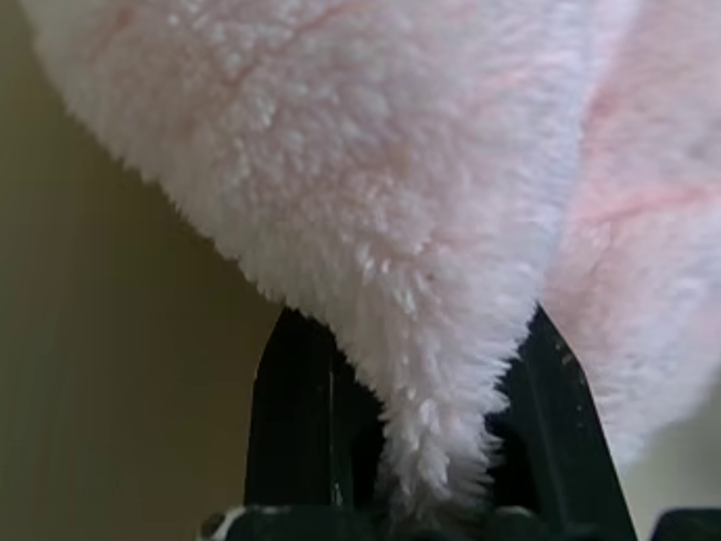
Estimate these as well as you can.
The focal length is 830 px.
**Question:** Determine the distance from the point at (427, 193) to the point at (678, 445). Give it in inches. Reply in plain English.
**Answer:** Looks like 6 inches.

**Question:** How far does the pink towel near (324, 3) lie from the point of view of this shot in inches? Reply in plain English.
**Answer:** It's about 3 inches away.

**Question:** Where along the depth axis is the point at (433, 128), counting from the camera in inches? Reply in plain English.
**Answer:** 3 inches.

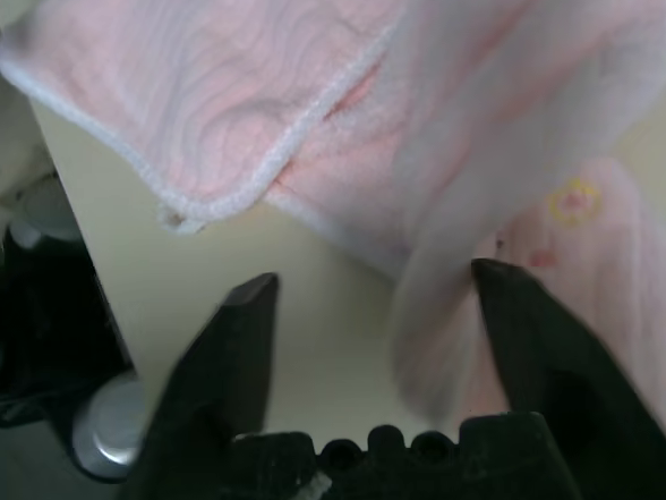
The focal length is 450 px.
**Question:** Determine the distance from the towel near (305, 90) to the point at (165, 152). Give it in inches. Reply in plain English.
**Answer:** Looks like 3 inches.

**Question:** How far does the towel near (305, 90) lie from the point of view of this shot in inches? Reply in plain English.
**Answer:** It's about 7 inches away.

**Question:** Where along the depth axis is the point at (165, 152), counting from the camera in inches? Reply in plain English.
**Answer:** 8 inches.

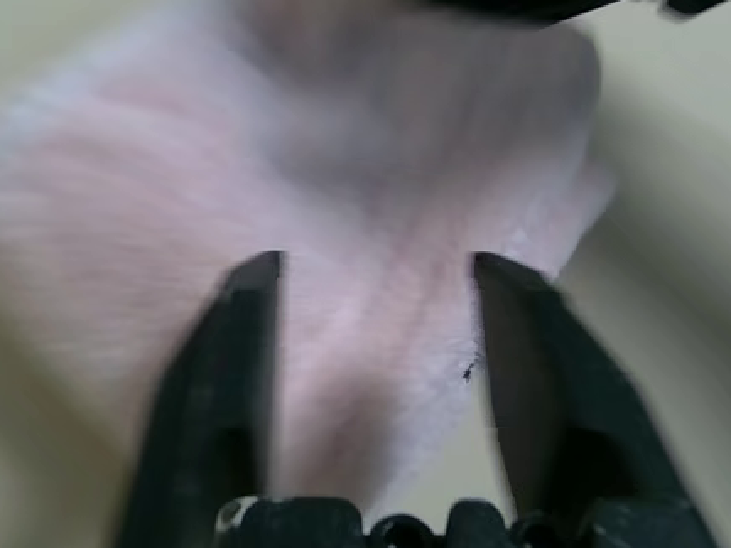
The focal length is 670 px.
**Question:** Determine the distance from the point at (345, 61) to the point at (596, 208). Give it in inches. Reply in plain English.
**Answer:** Looks like 4 inches.

**Question:** How far does the towel near (303, 155) lie from the point of view of this shot in inches? Reply in plain English.
**Answer:** It's about 7 inches away.

**Question:** Where along the depth axis is the point at (345, 61), counting from the camera in inches? Reply in plain English.
**Answer:** 8 inches.

